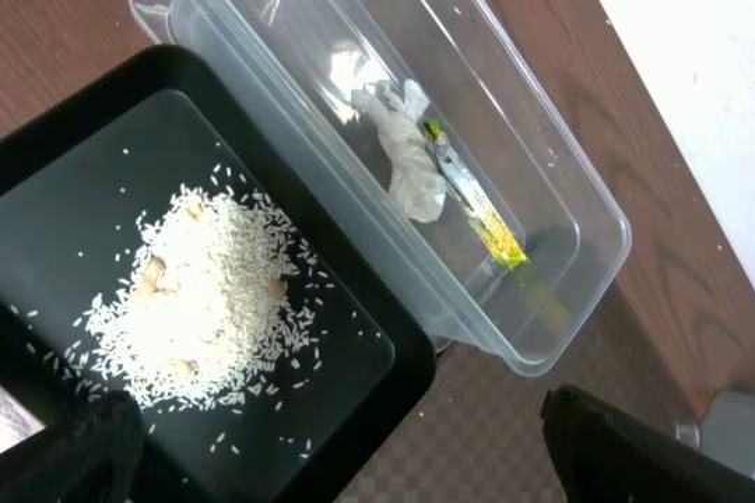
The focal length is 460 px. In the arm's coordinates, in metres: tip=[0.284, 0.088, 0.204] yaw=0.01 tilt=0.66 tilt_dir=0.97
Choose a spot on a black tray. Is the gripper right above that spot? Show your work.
Black tray: pixel (32, 204)
Going straight down, the gripper lands at: (201, 326)
Error right in the image ≈ -0.094 m
Error up in the image ≈ 0.071 m
Image right, in the arm's axes = (cos(yaw), sin(yaw)) = (cos(0.01), sin(0.01)) = (1.000, 0.010)
Image up, in the arm's axes = (-sin(yaw), cos(yaw)) = (-0.010, 1.000)
Move = error right × image right + error up × image up = -0.094 × (1.000, 0.010) + 0.071 × (-0.010, 1.000) = (-0.095, 0.070) m
Target = tip + move = (0.284, 0.088) + (-0.095, 0.070) = (0.189, 0.158) m
Length of the move = √((-0.095)² + 0.070²) = 0.118 m
Lined up (within 0.02 m)? 0.118 ≥ 0.02, so no
